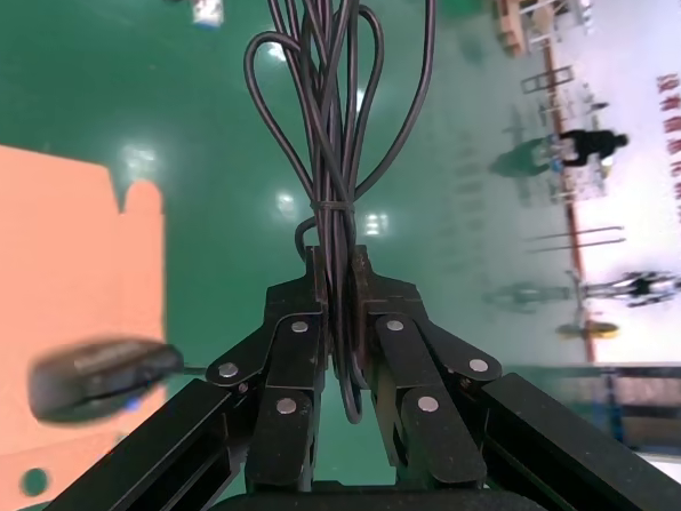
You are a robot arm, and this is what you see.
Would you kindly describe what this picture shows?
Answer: A black mechanical gripper and a tied bundle of dark cables are seen over a glossy green surface, with an orange sheet and a dark rounded object on the left and a sideways view of a room with a person in dark clothes on the right.
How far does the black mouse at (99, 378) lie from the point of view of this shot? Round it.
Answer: Roughly 20 inches from the viewpoint.
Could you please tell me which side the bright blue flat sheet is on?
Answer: It's on the left, but it's orange, not blue.
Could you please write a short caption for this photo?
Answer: A black gripper with a bundle of dark cables above a shiny green surface.
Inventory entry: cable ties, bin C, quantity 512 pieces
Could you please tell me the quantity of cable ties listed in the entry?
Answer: 512 pieces
